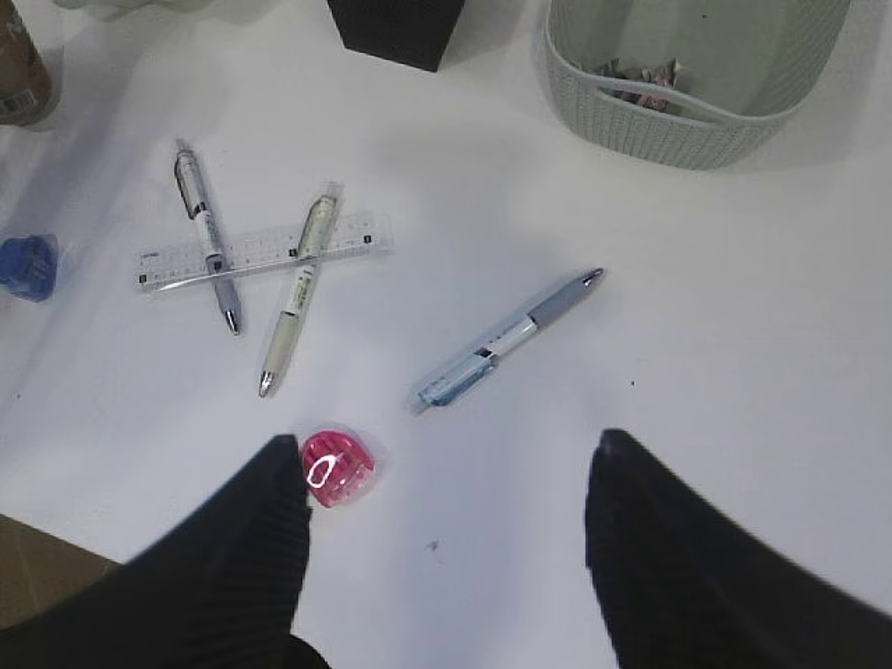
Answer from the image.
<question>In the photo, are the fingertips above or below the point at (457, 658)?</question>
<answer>Above</answer>
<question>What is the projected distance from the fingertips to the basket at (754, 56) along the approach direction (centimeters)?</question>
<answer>37.9 centimeters</answer>
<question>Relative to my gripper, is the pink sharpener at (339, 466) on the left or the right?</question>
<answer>Left</answer>
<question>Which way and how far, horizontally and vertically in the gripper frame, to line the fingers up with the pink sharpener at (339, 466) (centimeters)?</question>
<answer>5.6 centimeters left / 17.7 centimeters down</answer>
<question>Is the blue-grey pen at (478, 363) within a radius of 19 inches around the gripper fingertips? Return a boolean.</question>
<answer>True</answer>
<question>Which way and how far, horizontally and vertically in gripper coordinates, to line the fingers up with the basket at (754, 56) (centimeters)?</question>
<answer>21.5 centimeters right / 3.6 centimeters up</answer>
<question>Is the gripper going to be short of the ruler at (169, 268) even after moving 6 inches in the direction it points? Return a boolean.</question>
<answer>True</answer>
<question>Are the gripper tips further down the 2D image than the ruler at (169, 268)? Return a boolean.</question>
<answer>True</answer>
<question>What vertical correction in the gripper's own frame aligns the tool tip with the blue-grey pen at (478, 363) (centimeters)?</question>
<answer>12.9 centimeters down</answer>
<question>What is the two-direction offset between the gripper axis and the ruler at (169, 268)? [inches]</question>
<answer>6.9 inches left / 3.6 inches down</answer>
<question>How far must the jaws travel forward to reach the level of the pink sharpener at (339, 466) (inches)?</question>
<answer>9.0 inches</answer>
